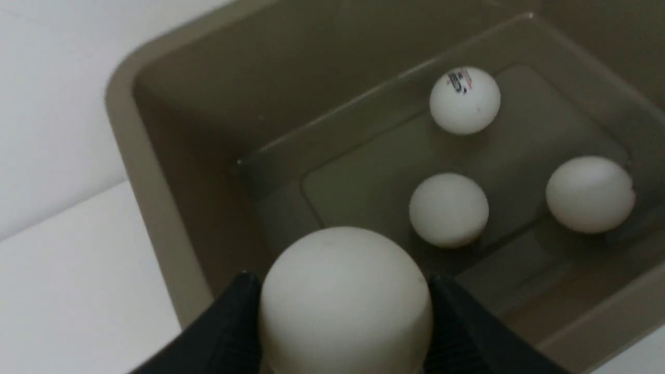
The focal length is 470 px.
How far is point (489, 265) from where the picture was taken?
0.809 feet

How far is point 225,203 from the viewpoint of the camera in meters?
0.250

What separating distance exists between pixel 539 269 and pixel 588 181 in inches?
1.99

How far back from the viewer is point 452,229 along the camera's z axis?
0.735 ft

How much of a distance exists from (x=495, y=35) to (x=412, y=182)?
0.125 meters

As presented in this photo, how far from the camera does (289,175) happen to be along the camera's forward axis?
288mm

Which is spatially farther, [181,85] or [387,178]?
[387,178]

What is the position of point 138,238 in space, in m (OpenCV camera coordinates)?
(-0.120, 0.028, 0.289)

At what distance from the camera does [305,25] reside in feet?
0.801

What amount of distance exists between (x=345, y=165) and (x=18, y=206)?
19.7 cm

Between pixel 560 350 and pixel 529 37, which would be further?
pixel 529 37

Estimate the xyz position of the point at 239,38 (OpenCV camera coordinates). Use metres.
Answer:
(-0.047, -0.076, 0.232)

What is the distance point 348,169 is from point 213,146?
8.1 cm

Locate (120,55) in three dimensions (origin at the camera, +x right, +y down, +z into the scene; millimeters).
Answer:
(-107, -69, 236)

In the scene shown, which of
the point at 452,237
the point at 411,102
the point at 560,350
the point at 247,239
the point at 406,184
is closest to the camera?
the point at 560,350

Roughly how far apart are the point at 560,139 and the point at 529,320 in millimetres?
118

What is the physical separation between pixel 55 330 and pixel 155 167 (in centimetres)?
14.2

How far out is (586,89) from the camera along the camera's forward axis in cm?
29.2

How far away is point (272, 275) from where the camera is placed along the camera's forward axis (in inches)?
4.14

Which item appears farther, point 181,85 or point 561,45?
point 561,45

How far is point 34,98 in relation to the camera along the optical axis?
0.232m

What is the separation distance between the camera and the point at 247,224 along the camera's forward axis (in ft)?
0.868

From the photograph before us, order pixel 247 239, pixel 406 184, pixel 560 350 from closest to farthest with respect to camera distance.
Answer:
pixel 560 350 → pixel 247 239 → pixel 406 184
